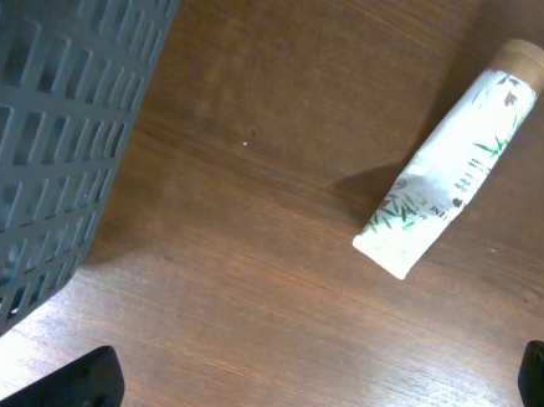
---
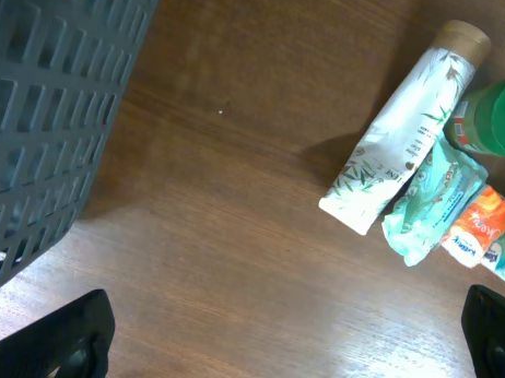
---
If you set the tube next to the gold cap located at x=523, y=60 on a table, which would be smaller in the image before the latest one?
the gold cap

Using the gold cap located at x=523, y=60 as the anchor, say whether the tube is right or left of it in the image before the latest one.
left

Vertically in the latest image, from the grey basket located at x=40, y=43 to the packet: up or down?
down

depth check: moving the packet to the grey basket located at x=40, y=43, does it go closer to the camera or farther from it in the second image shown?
closer

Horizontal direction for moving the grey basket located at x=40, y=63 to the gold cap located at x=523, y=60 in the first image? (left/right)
right

